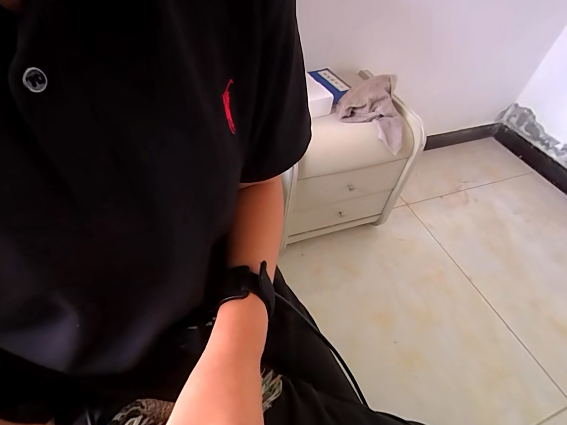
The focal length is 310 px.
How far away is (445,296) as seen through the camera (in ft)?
3.477

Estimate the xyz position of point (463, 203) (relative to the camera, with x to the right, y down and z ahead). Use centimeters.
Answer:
(80.1, -3.9, 140.0)

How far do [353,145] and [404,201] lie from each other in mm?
494

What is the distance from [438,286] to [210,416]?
3.469ft

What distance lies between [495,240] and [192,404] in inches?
54.02

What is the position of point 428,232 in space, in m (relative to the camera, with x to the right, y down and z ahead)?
(0.564, 0.076, 1.222)

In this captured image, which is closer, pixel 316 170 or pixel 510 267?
pixel 316 170

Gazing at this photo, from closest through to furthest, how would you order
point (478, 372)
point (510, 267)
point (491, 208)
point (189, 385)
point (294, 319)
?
point (189, 385)
point (294, 319)
point (478, 372)
point (510, 267)
point (491, 208)

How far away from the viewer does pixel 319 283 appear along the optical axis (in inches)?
44.23

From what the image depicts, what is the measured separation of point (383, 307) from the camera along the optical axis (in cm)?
104.3

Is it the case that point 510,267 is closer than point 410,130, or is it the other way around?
point 410,130

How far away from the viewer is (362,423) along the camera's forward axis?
0.946 ft

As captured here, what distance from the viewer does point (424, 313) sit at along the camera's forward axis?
1.023 m

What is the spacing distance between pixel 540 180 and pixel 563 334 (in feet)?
2.703

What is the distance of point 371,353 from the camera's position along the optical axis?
3.198 feet

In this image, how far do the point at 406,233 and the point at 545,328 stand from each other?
538mm

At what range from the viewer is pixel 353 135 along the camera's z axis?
0.934 m

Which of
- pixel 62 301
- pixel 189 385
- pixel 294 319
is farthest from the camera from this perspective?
pixel 294 319

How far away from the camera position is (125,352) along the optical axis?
242 millimetres

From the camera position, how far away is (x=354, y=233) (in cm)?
121.1

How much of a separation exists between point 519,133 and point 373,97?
4.287 feet

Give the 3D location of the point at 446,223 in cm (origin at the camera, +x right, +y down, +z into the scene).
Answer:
(64.6, 4.2, 125.0)

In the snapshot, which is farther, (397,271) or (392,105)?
(397,271)
